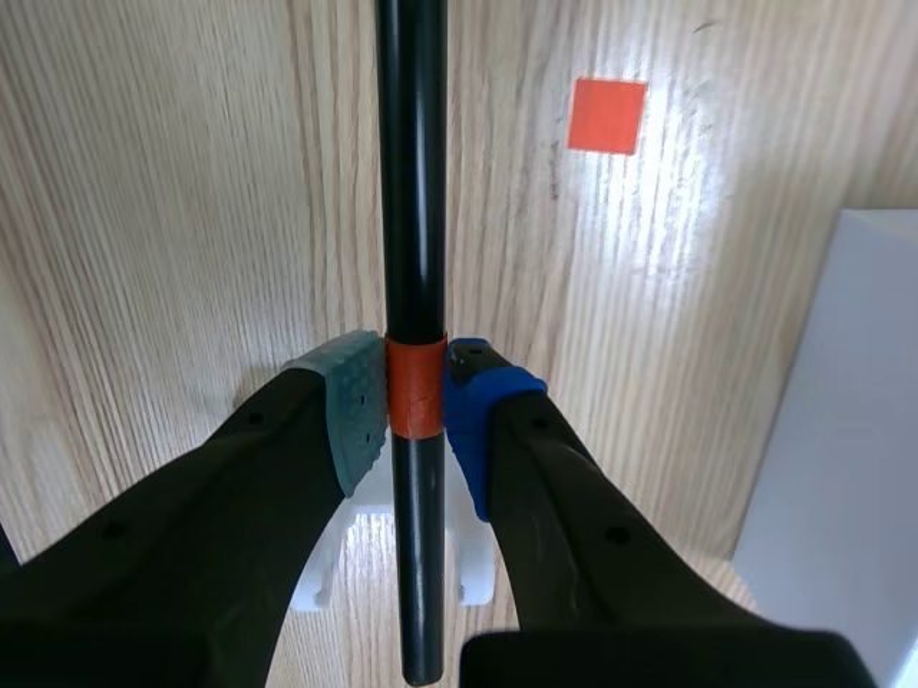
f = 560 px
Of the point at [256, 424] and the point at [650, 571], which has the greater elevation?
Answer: It's the point at [650, 571].
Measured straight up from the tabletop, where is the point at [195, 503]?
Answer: Its height is 11.1 centimeters.
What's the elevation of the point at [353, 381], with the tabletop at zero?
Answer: It's 7.6 centimeters up.
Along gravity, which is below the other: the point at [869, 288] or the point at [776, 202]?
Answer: It's the point at [776, 202].
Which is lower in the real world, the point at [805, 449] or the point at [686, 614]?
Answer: It's the point at [805, 449].
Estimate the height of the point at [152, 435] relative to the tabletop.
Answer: It's 0.0 centimeters up.
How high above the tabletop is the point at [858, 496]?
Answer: It's 4.7 centimeters up.
